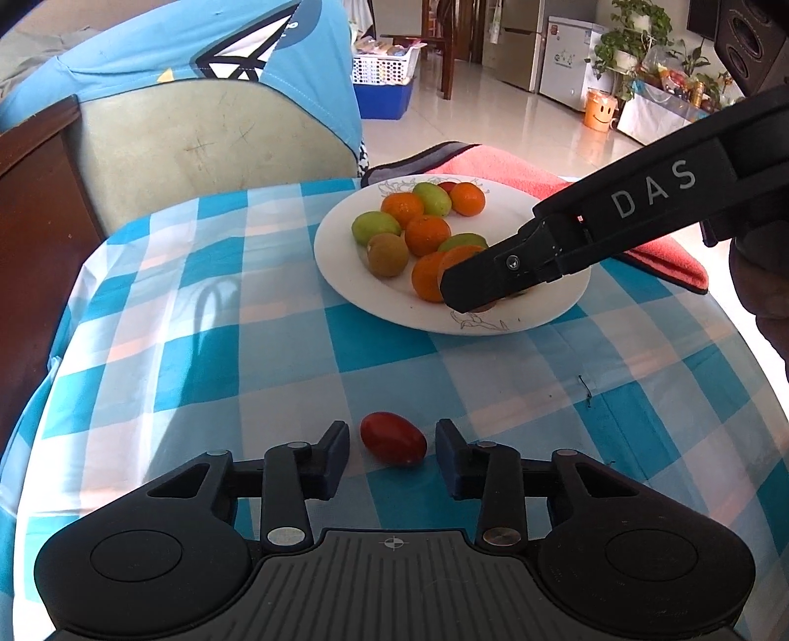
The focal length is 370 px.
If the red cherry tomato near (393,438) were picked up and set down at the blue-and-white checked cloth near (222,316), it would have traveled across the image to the left.
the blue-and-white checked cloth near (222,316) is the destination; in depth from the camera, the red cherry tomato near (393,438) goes farther
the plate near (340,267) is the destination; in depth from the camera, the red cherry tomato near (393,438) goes farther
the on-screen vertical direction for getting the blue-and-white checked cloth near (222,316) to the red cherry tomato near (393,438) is down
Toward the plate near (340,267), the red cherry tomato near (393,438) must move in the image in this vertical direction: up.
